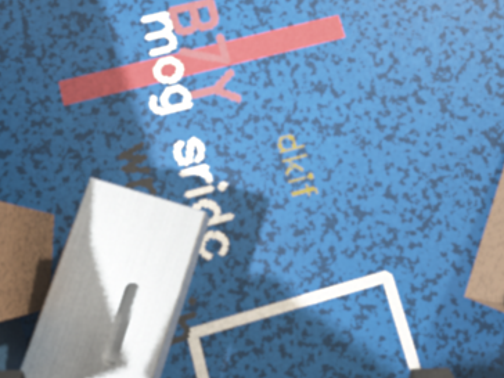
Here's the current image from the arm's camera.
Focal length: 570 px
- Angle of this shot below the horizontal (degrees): 83
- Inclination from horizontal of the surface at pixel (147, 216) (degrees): 0
